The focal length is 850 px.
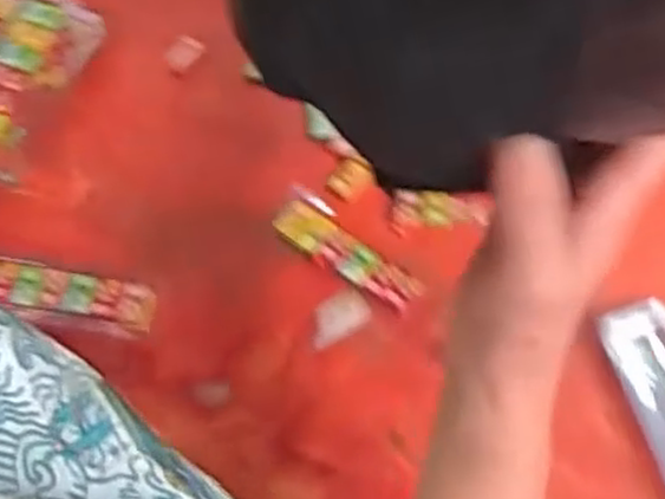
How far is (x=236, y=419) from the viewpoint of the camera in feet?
1.770

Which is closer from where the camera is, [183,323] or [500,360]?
[500,360]

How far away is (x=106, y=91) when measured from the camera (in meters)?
0.618

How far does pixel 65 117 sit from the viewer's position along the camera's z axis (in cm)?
61.4

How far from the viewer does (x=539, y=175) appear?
0.285 meters

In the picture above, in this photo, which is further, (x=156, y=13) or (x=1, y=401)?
(x=156, y=13)

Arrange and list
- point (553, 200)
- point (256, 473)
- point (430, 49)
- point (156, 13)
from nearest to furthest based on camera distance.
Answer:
point (430, 49) < point (553, 200) < point (256, 473) < point (156, 13)

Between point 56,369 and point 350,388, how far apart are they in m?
0.256

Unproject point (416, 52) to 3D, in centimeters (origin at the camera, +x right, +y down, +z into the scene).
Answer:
(2.5, -5.8, 25.1)

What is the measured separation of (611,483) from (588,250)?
0.888ft

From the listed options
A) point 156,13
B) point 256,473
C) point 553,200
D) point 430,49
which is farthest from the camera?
point 156,13

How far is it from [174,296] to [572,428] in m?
0.266

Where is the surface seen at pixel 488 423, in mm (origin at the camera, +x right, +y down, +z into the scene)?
(57, 64, 311)

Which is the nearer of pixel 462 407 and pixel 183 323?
pixel 462 407

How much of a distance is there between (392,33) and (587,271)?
0.112 metres

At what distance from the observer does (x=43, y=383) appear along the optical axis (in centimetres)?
31.0

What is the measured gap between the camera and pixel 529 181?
28.3 cm

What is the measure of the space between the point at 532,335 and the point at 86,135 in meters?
0.415

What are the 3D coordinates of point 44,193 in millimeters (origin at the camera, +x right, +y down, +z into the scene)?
(-198, -39, 591)

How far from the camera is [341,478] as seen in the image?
20.67 inches

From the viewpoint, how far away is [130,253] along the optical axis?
572 mm

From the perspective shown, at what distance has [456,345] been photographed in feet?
1.026

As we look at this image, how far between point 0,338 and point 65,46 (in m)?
0.341
